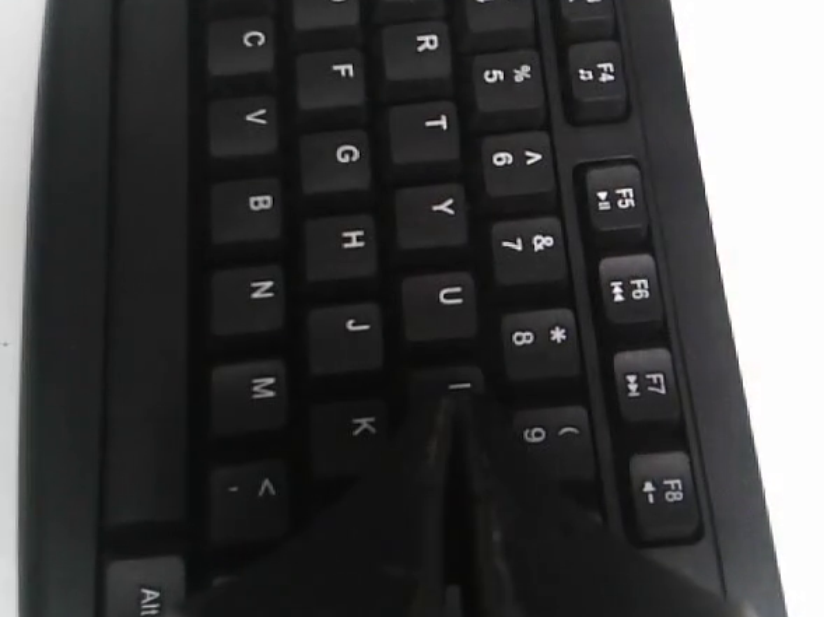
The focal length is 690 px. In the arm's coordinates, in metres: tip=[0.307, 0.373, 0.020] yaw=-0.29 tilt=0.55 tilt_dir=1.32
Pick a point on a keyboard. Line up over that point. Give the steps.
Keyboard: pixel (328, 203)
Where the gripper would land: (454, 477)
Gap right in the image: about -0.027 m
Gap up in the image: about 0.055 m
Image right, in the arm's axes = (cos(yaw), sin(yaw)) = (cos(-0.29), sin(-0.29)) = (0.958, -0.286)
Image up, in the arm's axes = (-sin(yaw), cos(yaw)) = (0.286, 0.958)
Move = gap right * image right + gap up * image up = -0.027 * (0.958, -0.286) + 0.055 * (0.286, 0.958) = (-0.010, 0.060) m
New position = tip + move = (0.307, 0.373) + (-0.010, 0.060) = (0.297, 0.433) m
Distance to move = sqrt((-0.010)^2 + 0.060^2) = 0.061 m
Already lined up (within 0.02 m)? 0.061 >= 0.02, so no
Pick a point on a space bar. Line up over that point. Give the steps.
Space bar: pixel (144, 484)
Where the gripper would land: (454, 477)
Gap right in the image: about -0.058 m
Gap up in the image: about -0.003 m
Image right, in the arm's axes = (cos(yaw), sin(yaw)) = (cos(-0.29), sin(-0.29)) = (0.958, -0.286)
Image up, in the arm's axes = (-sin(yaw), cos(yaw)) = (0.286, 0.958)
Move = gap right * image right + gap up * image up = -0.058 * (0.958, -0.286) + (-0.003) * (0.286, 0.958) = (-0.056, 0.014) m
New position = tip + move = (0.307, 0.373) + (-0.056, 0.014) = (0.251, 0.387) m
Distance to move = sqrt((-0.056)^2 + 0.014^2) = 0.058 m
Already lined up (within 0.02 m)? 0.058 >= 0.02, so no
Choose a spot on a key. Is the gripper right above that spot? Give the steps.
Key: pixel (246, 389)
Where the gripper would land: (454, 477)
Gap right in the image: about -0.040 m
Gap up in the image: about 0.015 m
Image right, in the arm's axes = (cos(yaw), sin(yaw)) = (cos(-0.29), sin(-0.29)) = (0.958, -0.286)
Image up, in the arm's axes = (-sin(yaw), cos(yaw)) = (0.286, 0.958)
Move = gap right * image right + gap up * image up = -0.040 * (0.958, -0.286) + 0.015 * (0.286, 0.958) = (-0.034, 0.026) m
New position = tip + move = (0.307, 0.373) + (-0.034, 0.026) = (0.273, 0.399) m
Distance to move = sqrt((-0.034)^2 + 0.026^2) = 0.043 m
Lined up (within 0.02 m)? 0.043 >= 0.02, so no
